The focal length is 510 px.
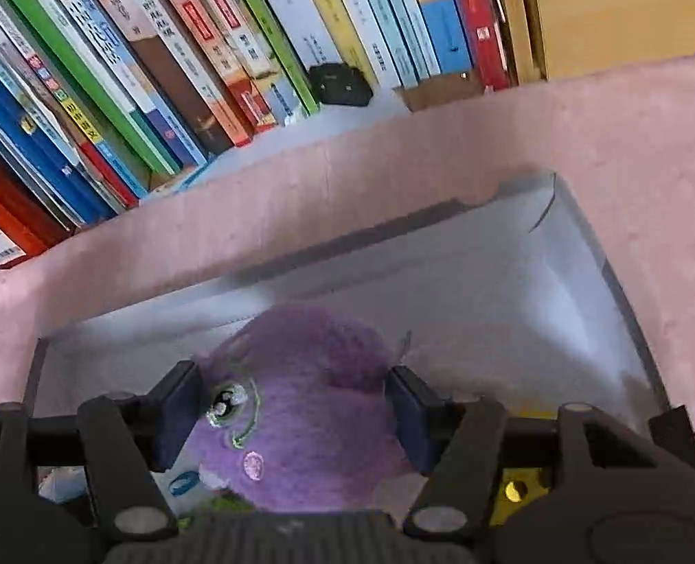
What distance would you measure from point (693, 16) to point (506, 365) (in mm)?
248

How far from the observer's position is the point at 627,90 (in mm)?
261

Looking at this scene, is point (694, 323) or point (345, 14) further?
point (345, 14)

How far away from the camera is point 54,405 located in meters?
0.257

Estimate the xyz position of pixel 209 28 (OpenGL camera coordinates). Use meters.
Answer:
(-0.086, 0.164, -0.293)

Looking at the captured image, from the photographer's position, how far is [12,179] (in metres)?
0.326

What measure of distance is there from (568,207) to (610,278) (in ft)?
0.132

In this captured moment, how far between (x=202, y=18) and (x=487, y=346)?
10.14 inches

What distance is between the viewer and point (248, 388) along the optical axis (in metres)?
0.126

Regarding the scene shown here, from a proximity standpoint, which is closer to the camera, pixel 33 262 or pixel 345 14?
pixel 345 14

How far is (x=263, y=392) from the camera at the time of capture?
0.125m

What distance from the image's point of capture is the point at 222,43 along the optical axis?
0.304 meters

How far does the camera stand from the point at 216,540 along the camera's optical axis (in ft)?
0.174

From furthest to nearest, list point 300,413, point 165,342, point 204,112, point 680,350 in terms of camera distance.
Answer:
point 204,112 > point 165,342 > point 680,350 > point 300,413

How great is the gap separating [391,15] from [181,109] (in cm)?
16.0

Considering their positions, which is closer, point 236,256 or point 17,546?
point 17,546

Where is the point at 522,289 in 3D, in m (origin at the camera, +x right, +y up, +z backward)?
(0.078, -0.004, -0.219)

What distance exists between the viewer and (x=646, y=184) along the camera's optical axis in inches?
8.95

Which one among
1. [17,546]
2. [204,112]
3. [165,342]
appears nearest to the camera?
[17,546]

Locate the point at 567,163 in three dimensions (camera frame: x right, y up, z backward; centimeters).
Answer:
(12.0, 6.1, -25.2)

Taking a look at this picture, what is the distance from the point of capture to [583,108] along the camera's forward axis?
267 mm

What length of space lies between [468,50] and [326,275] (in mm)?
194

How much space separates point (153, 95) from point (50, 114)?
0.074m
